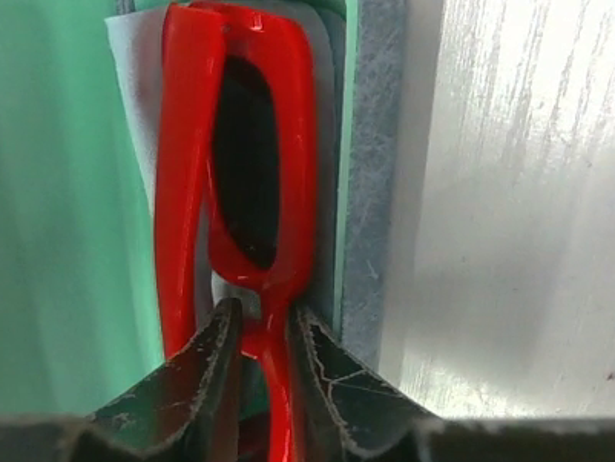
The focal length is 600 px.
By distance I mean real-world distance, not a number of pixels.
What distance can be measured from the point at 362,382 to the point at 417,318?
41 millimetres

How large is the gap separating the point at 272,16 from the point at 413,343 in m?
0.074

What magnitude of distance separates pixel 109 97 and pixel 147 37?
0.024 metres

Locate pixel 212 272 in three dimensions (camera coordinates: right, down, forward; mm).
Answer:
(-21, 9, 134)

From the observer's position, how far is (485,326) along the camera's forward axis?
120 mm

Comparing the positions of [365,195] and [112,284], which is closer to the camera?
[365,195]

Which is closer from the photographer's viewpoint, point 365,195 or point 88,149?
point 365,195

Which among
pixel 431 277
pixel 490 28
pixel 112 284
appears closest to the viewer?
pixel 490 28

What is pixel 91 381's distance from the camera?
16.0 centimetres

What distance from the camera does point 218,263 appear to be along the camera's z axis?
13.1 cm

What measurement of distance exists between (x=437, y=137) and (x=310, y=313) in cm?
4.4

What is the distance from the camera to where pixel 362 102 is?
4.04 inches

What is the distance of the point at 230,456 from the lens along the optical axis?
0.115 metres

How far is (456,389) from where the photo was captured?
13.0 cm

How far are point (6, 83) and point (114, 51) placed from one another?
2.2 cm

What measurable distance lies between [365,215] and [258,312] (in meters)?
0.039

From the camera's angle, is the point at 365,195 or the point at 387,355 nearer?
the point at 365,195

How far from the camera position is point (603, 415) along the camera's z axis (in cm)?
11.0

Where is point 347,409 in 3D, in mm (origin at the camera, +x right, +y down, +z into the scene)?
(5, 24, 81)

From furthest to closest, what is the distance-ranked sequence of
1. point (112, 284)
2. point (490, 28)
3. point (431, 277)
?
point (112, 284)
point (431, 277)
point (490, 28)

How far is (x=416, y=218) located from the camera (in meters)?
0.122

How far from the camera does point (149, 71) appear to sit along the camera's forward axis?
4.80 inches

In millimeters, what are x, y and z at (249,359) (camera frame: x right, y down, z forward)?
(-15, 32, 148)
